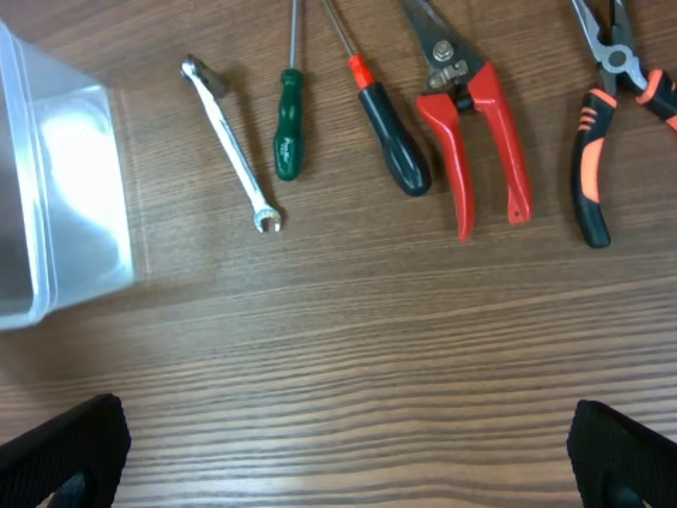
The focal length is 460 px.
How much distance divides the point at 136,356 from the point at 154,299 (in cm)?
5.0

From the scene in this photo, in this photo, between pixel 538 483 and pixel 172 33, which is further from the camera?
pixel 172 33

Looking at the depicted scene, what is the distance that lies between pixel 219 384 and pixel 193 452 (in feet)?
0.202

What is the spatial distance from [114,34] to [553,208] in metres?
0.346

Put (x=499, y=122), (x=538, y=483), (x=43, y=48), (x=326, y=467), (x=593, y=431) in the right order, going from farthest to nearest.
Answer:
(x=43, y=48)
(x=326, y=467)
(x=538, y=483)
(x=499, y=122)
(x=593, y=431)

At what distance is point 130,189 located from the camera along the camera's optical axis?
1.180ft

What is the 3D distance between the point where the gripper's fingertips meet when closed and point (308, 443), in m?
0.262

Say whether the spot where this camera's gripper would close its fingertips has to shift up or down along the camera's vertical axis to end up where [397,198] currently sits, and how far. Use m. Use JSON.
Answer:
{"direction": "up", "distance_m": 0.072}

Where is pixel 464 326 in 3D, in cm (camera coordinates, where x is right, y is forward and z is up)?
(8.3, 30.0, -4.8)

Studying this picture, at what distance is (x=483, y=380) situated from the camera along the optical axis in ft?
0.980

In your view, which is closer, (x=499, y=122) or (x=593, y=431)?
(x=593, y=431)

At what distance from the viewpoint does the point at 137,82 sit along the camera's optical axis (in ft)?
1.154

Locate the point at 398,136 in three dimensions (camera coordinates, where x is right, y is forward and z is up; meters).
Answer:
(0.038, 0.286, 0.074)

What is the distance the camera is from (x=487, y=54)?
285 mm

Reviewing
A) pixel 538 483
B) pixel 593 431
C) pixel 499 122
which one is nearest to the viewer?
pixel 593 431

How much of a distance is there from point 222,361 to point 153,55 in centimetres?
23.8

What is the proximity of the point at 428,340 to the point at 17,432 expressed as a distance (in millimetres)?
372

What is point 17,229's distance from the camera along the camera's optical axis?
0.392 metres

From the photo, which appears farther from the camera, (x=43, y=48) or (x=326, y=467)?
(x=43, y=48)

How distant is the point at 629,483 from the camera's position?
75mm

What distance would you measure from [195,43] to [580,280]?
1.027 ft

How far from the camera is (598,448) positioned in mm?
83

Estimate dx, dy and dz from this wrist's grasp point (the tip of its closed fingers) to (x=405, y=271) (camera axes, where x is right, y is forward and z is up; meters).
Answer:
(0.044, 0.213, 0.023)

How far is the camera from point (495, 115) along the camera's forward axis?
0.271 metres

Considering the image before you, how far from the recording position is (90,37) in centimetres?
36.0

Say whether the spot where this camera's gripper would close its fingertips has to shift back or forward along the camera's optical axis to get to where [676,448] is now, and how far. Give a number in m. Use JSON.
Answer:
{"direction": "back", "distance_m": 0.024}

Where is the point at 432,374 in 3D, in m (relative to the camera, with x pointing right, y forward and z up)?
(0.063, 0.307, -0.081)
